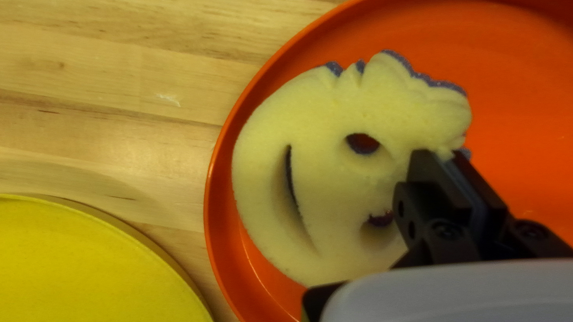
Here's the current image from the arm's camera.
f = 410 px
Tell me the distance from the camera to the point at column 495, row 200.
It's 12.0 cm away.

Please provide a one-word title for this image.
Smiley

The yellow plate at column 41, row 291 is how far from the camera?
About 26.4 cm.

How far is the point at column 170, row 207 located from the point at column 420, row 206?
~16.1 cm

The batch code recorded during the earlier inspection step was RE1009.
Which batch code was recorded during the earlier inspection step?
RE1009

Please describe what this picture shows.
A black gripper is positioned at a pale, smiley-faced sponge resting on an orange dish, with a yellow round object nearby on a wooden surface.

Camera-wise, the sponge at column 318, row 168 or the orange plate at column 555, row 106, which is closer?
The sponge.

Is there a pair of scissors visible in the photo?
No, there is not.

